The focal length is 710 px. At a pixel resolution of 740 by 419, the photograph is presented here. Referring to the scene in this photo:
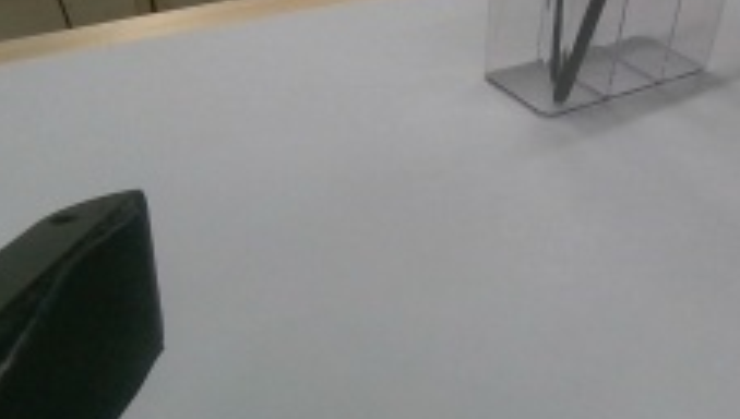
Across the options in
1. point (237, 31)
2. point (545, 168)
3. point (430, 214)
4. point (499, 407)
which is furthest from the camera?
point (237, 31)

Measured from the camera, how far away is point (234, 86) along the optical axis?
391mm

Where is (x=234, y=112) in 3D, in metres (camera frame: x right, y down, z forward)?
(-0.069, -0.050, 0.366)

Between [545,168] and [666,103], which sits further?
[666,103]

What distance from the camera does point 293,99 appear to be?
37.7 centimetres

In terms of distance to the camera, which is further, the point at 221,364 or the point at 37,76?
the point at 37,76

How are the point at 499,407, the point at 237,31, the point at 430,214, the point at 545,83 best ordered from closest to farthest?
1. the point at 499,407
2. the point at 430,214
3. the point at 545,83
4. the point at 237,31

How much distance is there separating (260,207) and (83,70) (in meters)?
0.172

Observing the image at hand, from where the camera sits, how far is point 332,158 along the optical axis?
1.089 ft

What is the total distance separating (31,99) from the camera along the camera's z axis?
14.83 inches

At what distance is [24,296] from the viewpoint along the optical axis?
0.221ft

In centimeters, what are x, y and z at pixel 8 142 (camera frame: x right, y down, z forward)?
(-17.0, -3.2, 34.4)

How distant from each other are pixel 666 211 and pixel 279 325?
16.9 centimetres

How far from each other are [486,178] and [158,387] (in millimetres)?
164

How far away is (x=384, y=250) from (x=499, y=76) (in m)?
0.149

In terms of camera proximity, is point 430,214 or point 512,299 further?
point 430,214

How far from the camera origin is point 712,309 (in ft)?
0.816

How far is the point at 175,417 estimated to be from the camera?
21.8cm

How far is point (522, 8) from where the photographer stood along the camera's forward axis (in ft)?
1.135

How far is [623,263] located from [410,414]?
10.8 cm

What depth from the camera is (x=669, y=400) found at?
21.8cm

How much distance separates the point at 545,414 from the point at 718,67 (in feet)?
0.947

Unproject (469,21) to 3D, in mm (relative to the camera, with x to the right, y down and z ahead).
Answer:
(67, -126, 464)
